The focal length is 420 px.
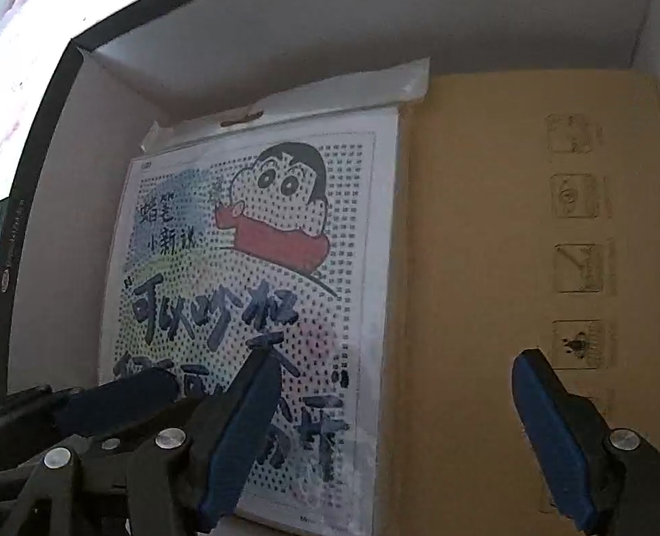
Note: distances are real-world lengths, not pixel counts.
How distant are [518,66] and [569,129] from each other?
0.049 m

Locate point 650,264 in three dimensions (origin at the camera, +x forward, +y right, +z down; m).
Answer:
(0.118, 0.114, 0.000)

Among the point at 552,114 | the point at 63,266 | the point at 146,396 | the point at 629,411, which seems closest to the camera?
the point at 629,411

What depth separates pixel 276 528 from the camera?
0.159 m

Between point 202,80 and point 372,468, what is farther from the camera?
point 202,80

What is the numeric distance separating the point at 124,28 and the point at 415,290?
193mm

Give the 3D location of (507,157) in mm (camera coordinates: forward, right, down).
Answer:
(147, 68, -43)

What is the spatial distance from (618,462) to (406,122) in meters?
0.140

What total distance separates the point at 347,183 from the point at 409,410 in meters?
0.087

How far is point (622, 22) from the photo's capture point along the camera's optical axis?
12.2 cm

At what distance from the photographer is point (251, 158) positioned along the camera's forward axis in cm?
18.0

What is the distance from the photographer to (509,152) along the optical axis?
14.7cm

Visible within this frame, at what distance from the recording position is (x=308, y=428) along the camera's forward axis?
14.6 centimetres

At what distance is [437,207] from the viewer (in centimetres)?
15.3

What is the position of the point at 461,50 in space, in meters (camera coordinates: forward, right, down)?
(0.165, 0.057, -0.099)

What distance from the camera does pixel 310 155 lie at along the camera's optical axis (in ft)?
0.543

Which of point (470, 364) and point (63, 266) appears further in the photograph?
point (63, 266)

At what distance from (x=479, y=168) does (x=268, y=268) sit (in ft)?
0.299

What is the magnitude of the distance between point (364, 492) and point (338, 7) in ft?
0.622

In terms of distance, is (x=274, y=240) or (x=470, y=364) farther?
(x=274, y=240)

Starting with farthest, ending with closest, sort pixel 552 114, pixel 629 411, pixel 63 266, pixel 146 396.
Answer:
pixel 63 266 → pixel 146 396 → pixel 552 114 → pixel 629 411

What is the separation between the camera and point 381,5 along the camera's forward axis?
14.8cm

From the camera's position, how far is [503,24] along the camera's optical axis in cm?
14.4
